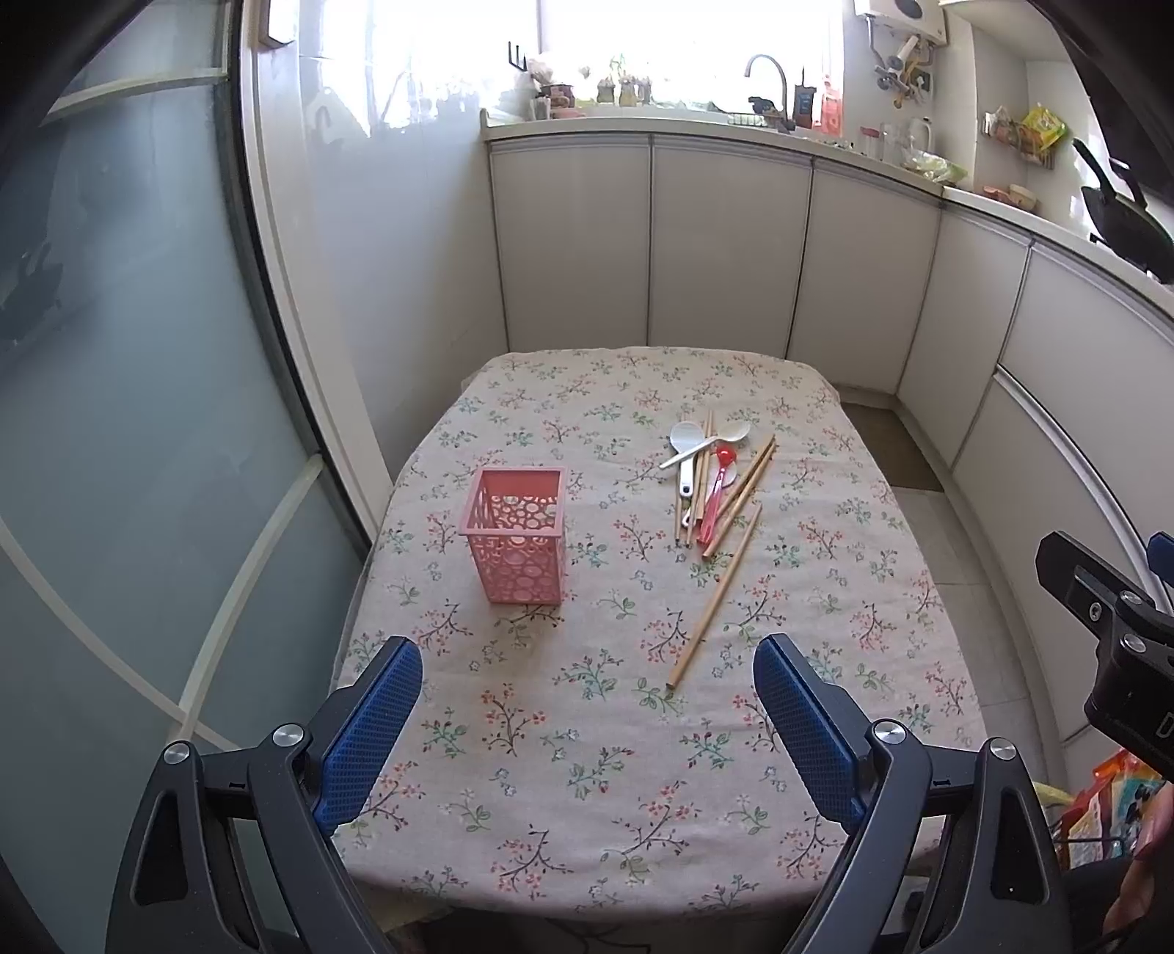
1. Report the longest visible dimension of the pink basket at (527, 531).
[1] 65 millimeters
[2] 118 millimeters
[2] 118 millimeters
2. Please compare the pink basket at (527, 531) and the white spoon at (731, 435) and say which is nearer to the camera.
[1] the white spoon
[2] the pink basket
[2] the pink basket
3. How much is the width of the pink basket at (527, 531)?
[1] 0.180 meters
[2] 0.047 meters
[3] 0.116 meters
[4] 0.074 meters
[4] 0.074 meters
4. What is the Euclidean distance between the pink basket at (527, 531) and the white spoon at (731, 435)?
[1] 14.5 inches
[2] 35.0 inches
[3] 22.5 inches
[1] 14.5 inches
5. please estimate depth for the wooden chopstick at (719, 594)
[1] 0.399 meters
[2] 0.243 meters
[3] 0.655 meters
[1] 0.399 meters
